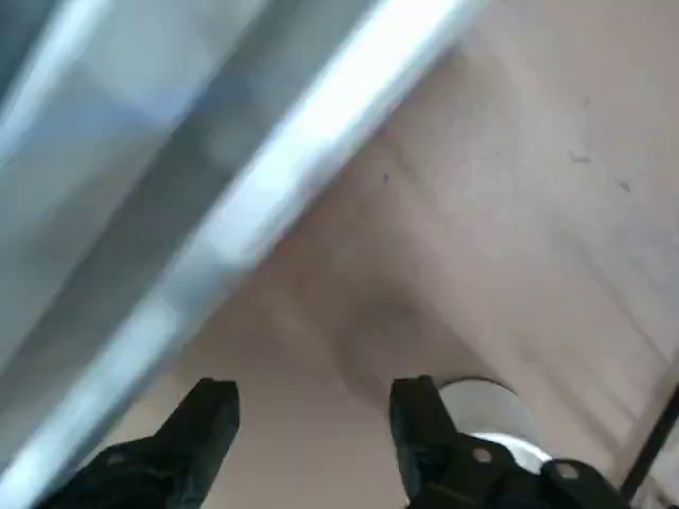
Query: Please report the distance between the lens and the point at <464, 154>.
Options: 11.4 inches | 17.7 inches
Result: 11.4 inches
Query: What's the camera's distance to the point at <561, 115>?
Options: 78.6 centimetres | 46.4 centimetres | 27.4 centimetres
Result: 27.4 centimetres
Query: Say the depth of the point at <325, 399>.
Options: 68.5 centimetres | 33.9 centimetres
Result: 33.9 centimetres
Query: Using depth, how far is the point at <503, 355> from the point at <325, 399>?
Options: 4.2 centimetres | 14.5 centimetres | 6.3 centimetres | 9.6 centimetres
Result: 14.5 centimetres
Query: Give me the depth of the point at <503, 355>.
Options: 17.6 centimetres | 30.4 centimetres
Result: 30.4 centimetres
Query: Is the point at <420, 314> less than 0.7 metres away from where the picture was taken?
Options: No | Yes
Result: Yes
